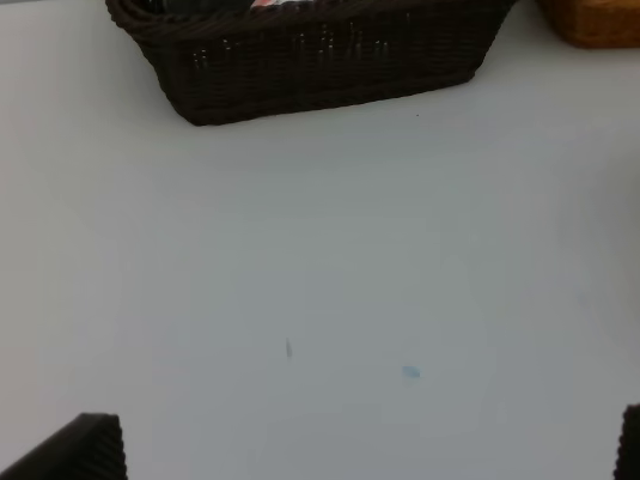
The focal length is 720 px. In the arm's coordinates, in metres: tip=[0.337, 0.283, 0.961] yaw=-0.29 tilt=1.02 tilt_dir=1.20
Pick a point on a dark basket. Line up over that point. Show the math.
Dark basket: pixel (321, 61)
Spot straight below the gripper: below the picture
Offset right in the picture ≈ 0.007 m
Offset up in the picture ≈ 0.357 m
Picture right, in the arm's axes = (cos(yaw), sin(yaw)) = (cos(-0.29), sin(-0.29)) = (0.958, -0.286)
Picture up, in the arm's axes = (-sin(yaw), cos(yaw)) = (0.286, 0.958)
Move = offset right × picture right + offset up × picture up = 0.007 × (0.958, -0.286) + 0.357 × (0.286, 0.958) = (0.109, 0.340) m
Target = tip + move = (0.337, 0.283) + (0.109, 0.340) = (0.446, 0.623) m
Length of the move = √(0.109² + 0.340²) = 0.357 m
Lined up to begin with (within 0.02 m)? 0.357 ≥ 0.02, so no
